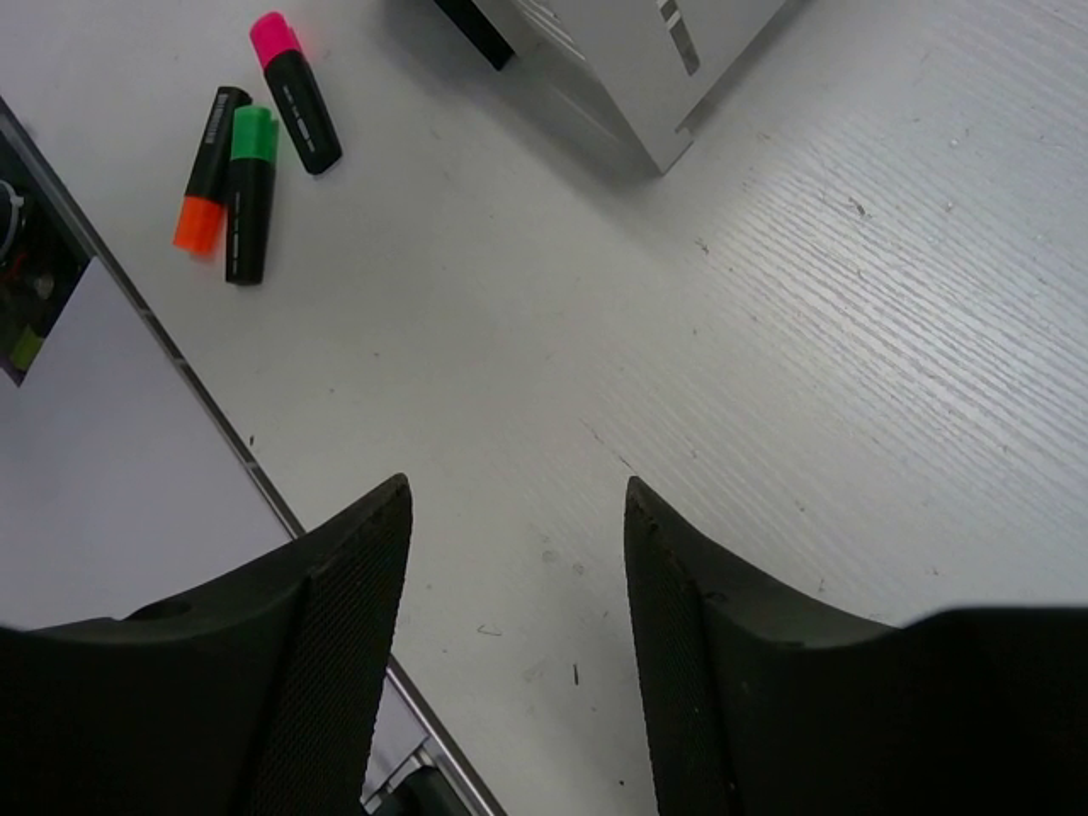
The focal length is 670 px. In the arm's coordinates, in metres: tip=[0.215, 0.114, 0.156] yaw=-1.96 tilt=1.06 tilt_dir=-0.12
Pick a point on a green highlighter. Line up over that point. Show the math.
Green highlighter: pixel (250, 170)
Where the gripper would land: (677, 495)
Error right in the image ≈ -0.247 m
Error up in the image ≈ 0.188 m
Image right, in the arm's axes = (cos(yaw), sin(yaw)) = (cos(-1.96), sin(-1.96)) = (-0.379, -0.925)
Image up, in the arm's axes = (-sin(yaw), cos(yaw)) = (0.925, -0.379)
Move = error right × image right + error up × image up = -0.247 × (-0.379, -0.925) + 0.188 × (0.925, -0.379) = (0.268, 0.157) m
New position = tip + move = (0.215, 0.114) + (0.268, 0.157) = (0.483, 0.271) m
Length of the move = √(0.268² + 0.157²) = 0.311 m
Lined up to begin with (within 0.02 m)? 0.311 ≥ 0.02, so no
